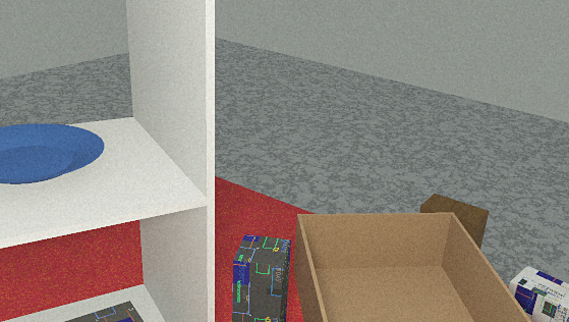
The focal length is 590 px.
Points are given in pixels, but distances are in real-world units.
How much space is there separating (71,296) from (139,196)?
0.429 m

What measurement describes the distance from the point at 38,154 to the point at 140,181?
0.488ft

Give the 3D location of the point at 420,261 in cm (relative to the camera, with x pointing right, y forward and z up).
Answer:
(26.7, 113.6, -19.6)

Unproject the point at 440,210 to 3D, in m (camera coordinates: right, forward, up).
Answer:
(0.643, 2.395, -0.204)

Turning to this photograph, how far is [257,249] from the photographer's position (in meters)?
0.815

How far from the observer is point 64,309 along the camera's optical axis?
97.6 cm

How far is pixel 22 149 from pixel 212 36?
0.325 metres

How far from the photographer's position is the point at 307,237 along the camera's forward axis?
3.566ft

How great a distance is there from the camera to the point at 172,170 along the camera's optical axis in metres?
0.755

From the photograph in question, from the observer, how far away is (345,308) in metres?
1.014

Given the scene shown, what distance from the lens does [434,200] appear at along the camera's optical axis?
2.476 metres

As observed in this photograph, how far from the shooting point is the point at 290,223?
1.276 metres

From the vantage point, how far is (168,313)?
93.1 centimetres

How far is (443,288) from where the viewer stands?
107.6 cm

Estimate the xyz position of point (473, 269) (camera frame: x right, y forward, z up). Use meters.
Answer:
(0.328, 0.997, -0.188)
